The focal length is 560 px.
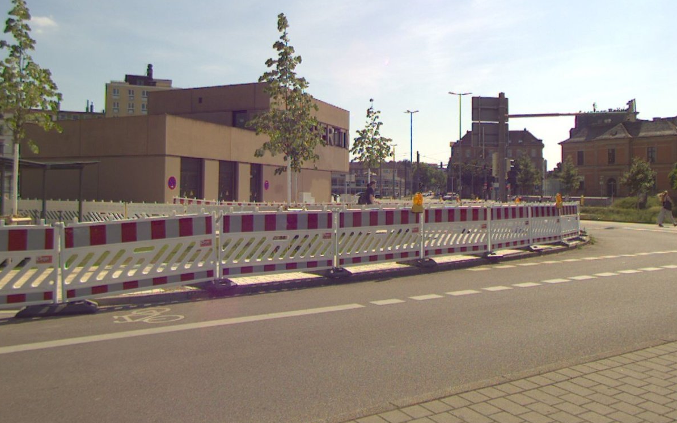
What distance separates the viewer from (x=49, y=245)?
705cm

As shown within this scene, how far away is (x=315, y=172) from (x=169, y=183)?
15.4 metres

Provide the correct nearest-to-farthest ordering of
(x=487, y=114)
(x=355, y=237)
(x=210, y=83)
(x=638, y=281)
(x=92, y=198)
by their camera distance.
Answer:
1. (x=638, y=281)
2. (x=355, y=237)
3. (x=92, y=198)
4. (x=487, y=114)
5. (x=210, y=83)

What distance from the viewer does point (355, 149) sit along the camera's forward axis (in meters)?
27.4

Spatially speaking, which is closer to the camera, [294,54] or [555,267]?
[555,267]

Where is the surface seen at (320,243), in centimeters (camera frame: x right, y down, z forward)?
(-52, 83, 1535)

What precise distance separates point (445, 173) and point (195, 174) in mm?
41792

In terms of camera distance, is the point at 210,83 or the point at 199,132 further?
the point at 210,83

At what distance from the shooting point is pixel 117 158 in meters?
24.5

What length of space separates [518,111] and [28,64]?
2235cm

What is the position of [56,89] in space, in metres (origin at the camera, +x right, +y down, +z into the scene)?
(-6.20, -2.58, 11.88)

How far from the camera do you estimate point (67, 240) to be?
694cm

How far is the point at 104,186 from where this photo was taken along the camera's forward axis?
24.8m

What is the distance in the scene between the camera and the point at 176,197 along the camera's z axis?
2354 centimetres

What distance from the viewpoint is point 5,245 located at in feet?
21.6

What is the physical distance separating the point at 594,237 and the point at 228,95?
2223cm

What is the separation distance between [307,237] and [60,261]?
592 centimetres

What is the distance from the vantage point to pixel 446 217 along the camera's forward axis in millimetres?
11464

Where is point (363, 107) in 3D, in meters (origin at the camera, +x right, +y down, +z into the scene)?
(1.21, -4.92, 27.19)

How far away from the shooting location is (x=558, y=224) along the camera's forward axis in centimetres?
1591

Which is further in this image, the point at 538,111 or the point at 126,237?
the point at 538,111

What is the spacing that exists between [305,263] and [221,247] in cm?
722

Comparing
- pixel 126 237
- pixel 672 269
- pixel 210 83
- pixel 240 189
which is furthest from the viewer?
pixel 210 83
